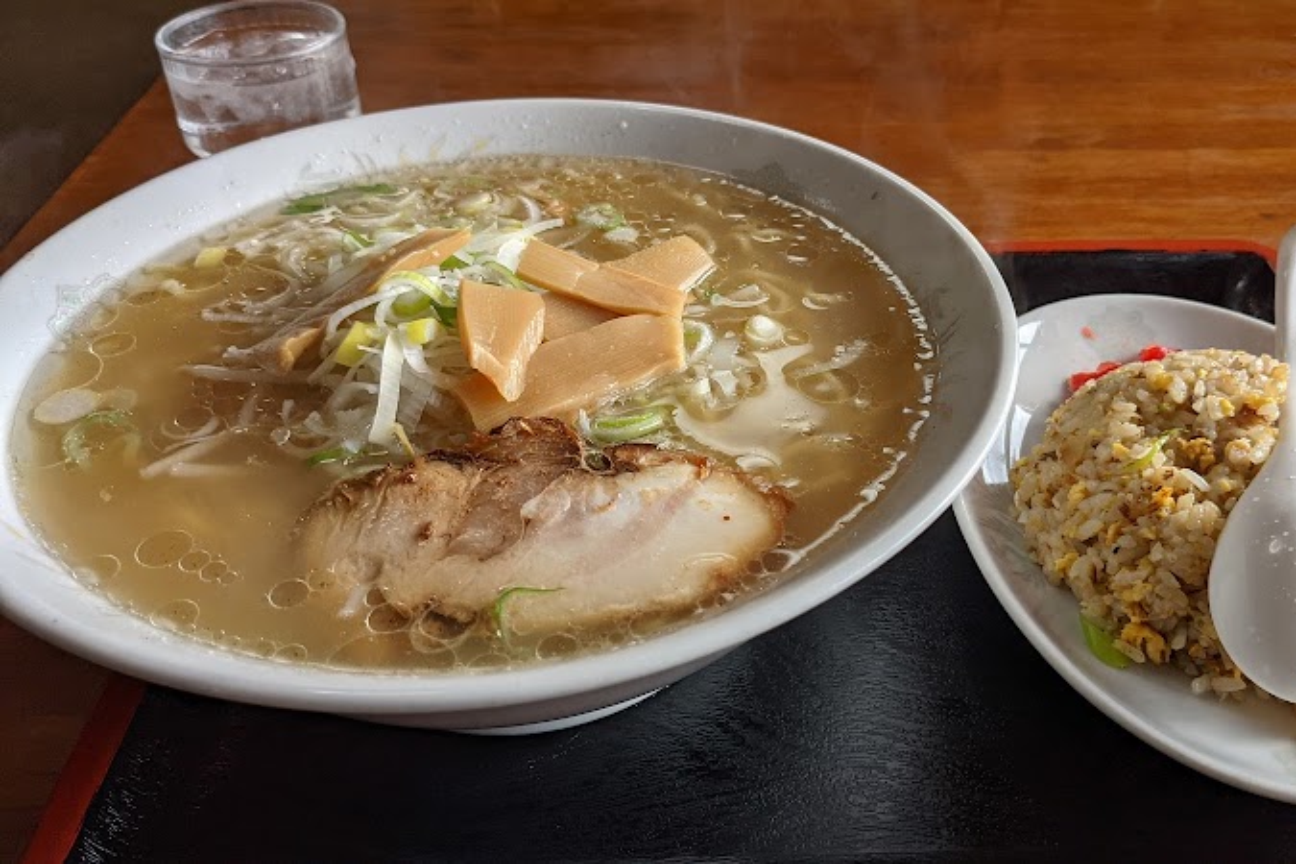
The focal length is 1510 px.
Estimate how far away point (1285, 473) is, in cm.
37.9
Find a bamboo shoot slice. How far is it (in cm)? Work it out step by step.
Position in the image: (582, 371)
Edge pixels: (469, 411), (682, 335)
Apparent span = sqrt((682 - 469)**2 + (411 - 335)**2) = 226 px
Physical span ~ 5.4 cm
Depth = focal length * physical span / apparent span = 1510 * 5.4 / 226 = 36.1 cm
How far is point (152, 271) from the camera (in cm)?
41.3
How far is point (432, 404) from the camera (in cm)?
35.5
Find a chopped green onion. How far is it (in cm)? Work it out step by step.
Position in the image: (333, 198)
Edge pixels: (279, 212), (392, 187)
Apparent span = sqrt((392 - 279)**2 + (212 - 187)**2) = 116 px
Physical span ~ 3.4 cm
Depth = focal length * physical span / apparent span = 1510 * 3.4 / 116 = 44.3 cm
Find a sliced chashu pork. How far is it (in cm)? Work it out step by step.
Position in the image: (544, 530)
Edge pixels: (298, 534), (782, 527)
Apparent span = sqrt((782 - 298)**2 + (534 - 527)**2) = 484 px
Physical span ~ 10.3 cm
Depth = focal length * physical span / apparent span = 1510 * 10.3 / 484 = 32.1 cm
